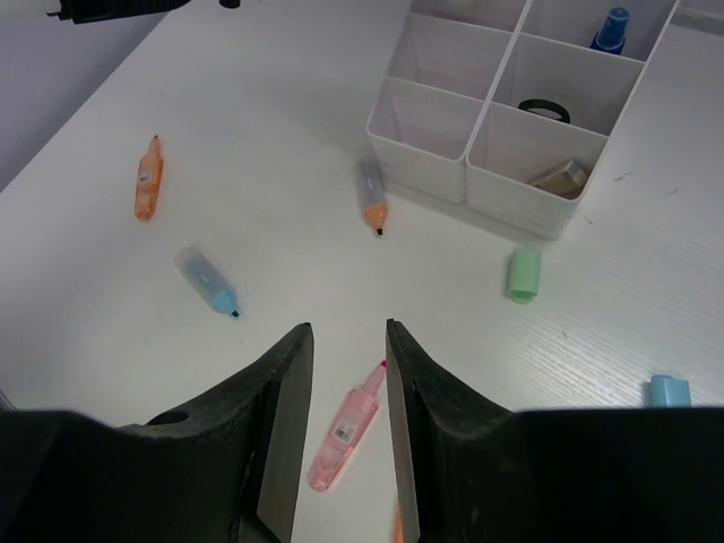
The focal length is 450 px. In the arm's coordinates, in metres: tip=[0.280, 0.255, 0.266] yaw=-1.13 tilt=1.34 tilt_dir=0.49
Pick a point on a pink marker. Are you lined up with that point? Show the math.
Pink marker: at (360, 406)
Going straight down, the gripper lands at: (424, 426)
Offset right in the picture ≈ -0.050 m
Offset up in the picture ≈ 0.016 m
Picture right, in the arm's axes = (cos(yaw), sin(yaw)) = (cos(-1.13), sin(-1.13)) = (0.427, -0.904)
Picture up, in the arm's axes = (-sin(yaw), cos(yaw)) = (0.904, 0.427)
Move = offset right * picture right + offset up * picture up = -0.050 * (0.427, -0.904) + 0.016 * (0.904, 0.427) = (-0.007, 0.052) m
Target = tip + move = (0.280, 0.255) + (-0.007, 0.052) = (0.273, 0.307) m
Length of the move = sqrt((-0.007)^2 + 0.052^2) = 0.052 m
Lined up (within 0.02 m)? 0.052 >= 0.02, so no
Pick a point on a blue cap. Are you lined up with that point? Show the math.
Blue cap: at (609, 40)
Going straight down, the gripper lands at: (424, 426)
Offset right in the picture ≈ 0.166 m
Offset up in the picture ≈ 0.244 m
Picture right, in the arm's axes = (cos(yaw), sin(yaw)) = (cos(-1.13), sin(-1.13)) = (0.427, -0.904)
Picture up, in the arm's axes = (-sin(yaw), cos(yaw)) = (0.904, 0.427)
Move = offset right * picture right + offset up * picture up = 0.166 * (0.427, -0.904) + 0.244 * (0.904, 0.427) = (0.291, -0.046) m
Target = tip + move = (0.280, 0.255) + (0.291, -0.046) = (0.571, 0.209) m
Length of the move = sqrt(0.291^2 + (-0.046)^2) = 0.295 m
Lined up (within 0.02 m)? 0.295 >= 0.02, so no
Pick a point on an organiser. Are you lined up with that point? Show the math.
Organiser: at (450, 135)
Going straight down, the gripper lands at: (424, 426)
Offset right in the picture ≈ 0.049 m
Offset up in the picture ≈ 0.246 m
Picture right, in the arm's axes = (cos(yaw), sin(yaw)) = (cos(-1.13), sin(-1.13)) = (0.427, -0.904)
Picture up, in the arm's axes = (-sin(yaw), cos(yaw)) = (0.904, 0.427)
Move = offset right * picture right + offset up * picture up = 0.049 * (0.427, -0.904) + 0.246 * (0.904, 0.427) = (0.243, 0.061) m
Target = tip + move = (0.280, 0.255) + (0.243, 0.061) = (0.523, 0.316) m
Length of the move = sqrt(0.243^2 + 0.061^2) = 0.251 m
Lined up (within 0.02 m)? 0.251 >= 0.02, so no
